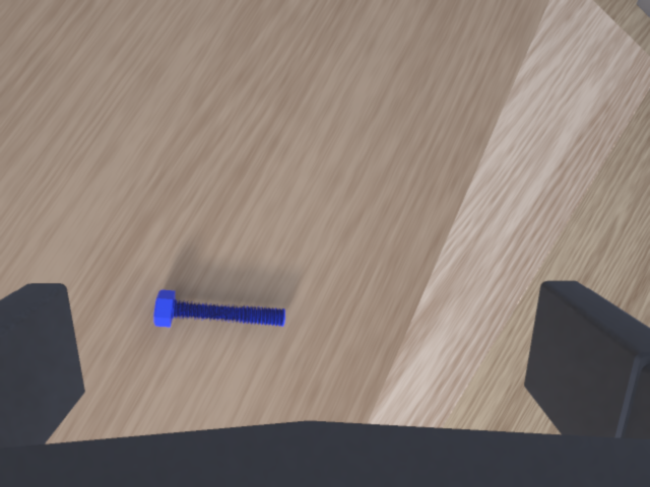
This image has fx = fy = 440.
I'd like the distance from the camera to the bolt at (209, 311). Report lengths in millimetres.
~265 mm

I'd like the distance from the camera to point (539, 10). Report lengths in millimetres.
~378 mm

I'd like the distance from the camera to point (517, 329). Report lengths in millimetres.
~1174 mm

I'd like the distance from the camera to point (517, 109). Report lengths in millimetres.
~358 mm

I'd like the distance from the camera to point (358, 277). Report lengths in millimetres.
~305 mm

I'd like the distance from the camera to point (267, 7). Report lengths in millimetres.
~316 mm

